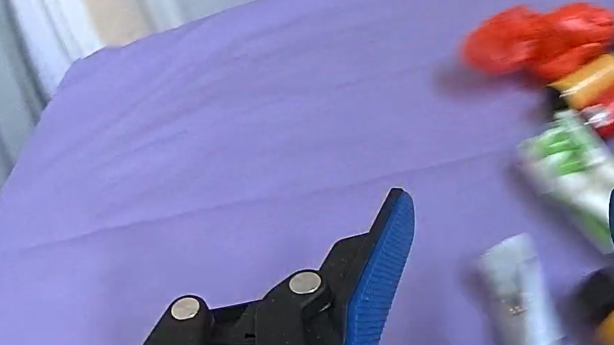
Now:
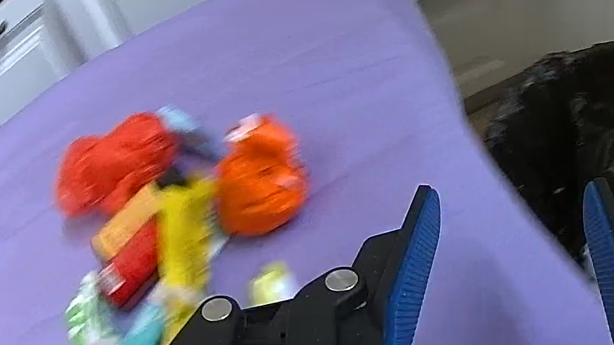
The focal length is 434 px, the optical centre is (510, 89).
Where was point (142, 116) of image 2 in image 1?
[587, 5]
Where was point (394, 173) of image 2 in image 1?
out of view
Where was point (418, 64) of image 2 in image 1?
out of view
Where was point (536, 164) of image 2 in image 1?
out of view
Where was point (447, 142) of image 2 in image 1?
out of view
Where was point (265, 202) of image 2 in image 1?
out of view
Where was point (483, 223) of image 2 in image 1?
out of view
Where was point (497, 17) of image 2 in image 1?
out of view
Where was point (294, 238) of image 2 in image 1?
out of view
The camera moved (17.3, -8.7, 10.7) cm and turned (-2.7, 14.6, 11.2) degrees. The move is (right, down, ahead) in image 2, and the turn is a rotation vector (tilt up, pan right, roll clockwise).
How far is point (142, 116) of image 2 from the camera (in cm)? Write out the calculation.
Same point in image 1: (587, 5)
Lens distortion: too large to triangulate
Depth ~ 17.8 cm
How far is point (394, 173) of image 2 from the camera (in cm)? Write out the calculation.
Same point in image 1: out of view, so can't triangulate
Depth ~ 18.8 cm
